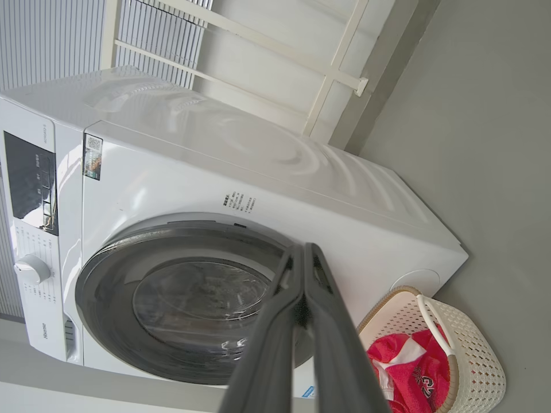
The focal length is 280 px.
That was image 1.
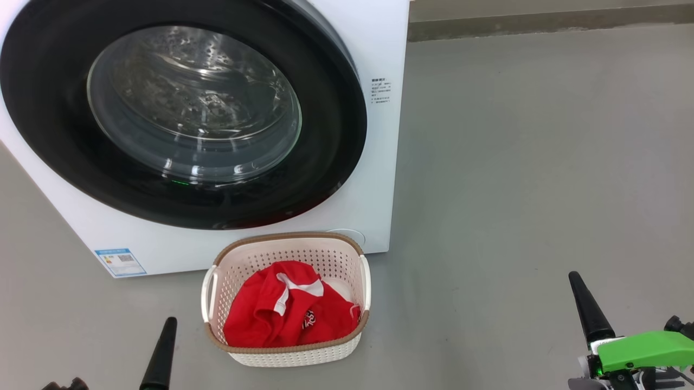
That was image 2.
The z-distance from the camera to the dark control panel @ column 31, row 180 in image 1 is 0.438 m.
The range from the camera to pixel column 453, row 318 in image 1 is 0.432 m.
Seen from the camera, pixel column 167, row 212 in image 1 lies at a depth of 0.448 m.
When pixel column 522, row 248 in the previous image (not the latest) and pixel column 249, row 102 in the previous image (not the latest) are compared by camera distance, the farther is pixel column 249, row 102 in the previous image (not the latest).
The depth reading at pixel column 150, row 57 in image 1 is 1.088 m.
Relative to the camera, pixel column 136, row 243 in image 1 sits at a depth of 0.429 m.
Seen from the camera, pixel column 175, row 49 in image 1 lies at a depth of 1.078 m.
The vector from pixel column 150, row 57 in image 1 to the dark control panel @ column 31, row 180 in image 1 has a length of 0.848 m.
